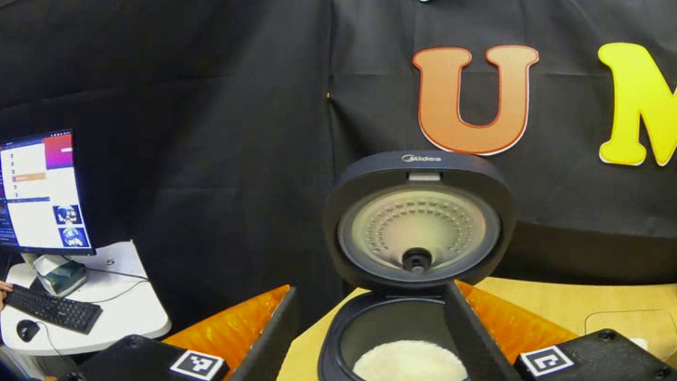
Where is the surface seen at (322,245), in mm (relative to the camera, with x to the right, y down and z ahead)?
(-54, 206, 952)

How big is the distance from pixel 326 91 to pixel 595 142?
76.3 cm

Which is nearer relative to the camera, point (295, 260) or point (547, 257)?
point (547, 257)

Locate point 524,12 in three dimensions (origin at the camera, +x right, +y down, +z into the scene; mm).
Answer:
(418, -466, 459)

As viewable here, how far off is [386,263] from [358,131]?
53.6 cm

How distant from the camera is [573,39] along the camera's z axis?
39.0 cm

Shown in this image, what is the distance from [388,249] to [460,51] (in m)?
0.581

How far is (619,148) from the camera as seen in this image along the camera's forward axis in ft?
1.223

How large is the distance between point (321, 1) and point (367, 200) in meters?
0.874

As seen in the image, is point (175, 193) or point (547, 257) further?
point (175, 193)

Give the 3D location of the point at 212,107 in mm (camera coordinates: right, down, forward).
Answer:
(-364, -257, 750)

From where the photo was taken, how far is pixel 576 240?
47.9 centimetres

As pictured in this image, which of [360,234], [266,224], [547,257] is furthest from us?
[266,224]

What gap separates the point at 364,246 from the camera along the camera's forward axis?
1.221 feet

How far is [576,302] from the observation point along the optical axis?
0.434 m

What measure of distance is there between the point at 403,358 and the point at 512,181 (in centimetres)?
46.8

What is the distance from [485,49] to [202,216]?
0.912m

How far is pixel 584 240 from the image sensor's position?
1.523 feet

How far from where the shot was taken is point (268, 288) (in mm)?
912

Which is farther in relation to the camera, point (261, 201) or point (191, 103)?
point (261, 201)

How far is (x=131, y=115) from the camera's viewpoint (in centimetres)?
63.9

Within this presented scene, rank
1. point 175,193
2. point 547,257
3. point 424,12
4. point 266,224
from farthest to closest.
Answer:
1. point 266,224
2. point 175,193
3. point 424,12
4. point 547,257

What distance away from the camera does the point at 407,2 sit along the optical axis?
0.681m
